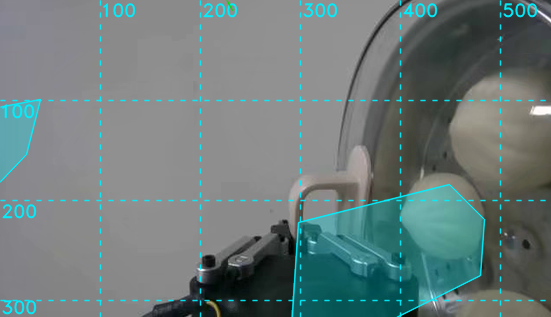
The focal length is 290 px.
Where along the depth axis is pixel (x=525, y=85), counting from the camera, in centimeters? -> about 16.2 cm
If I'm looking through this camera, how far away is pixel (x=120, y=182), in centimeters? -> about 53.2 cm
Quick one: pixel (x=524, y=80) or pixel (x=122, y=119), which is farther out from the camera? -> pixel (x=122, y=119)
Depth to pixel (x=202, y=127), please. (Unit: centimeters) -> about 51.5 cm
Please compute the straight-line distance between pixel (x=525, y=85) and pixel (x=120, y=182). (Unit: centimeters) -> about 57.6 cm
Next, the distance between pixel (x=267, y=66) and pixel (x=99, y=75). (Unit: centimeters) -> about 29.8 cm
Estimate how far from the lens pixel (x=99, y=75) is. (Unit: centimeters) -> about 50.9 cm
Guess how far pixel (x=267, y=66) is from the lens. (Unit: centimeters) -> about 50.0 cm
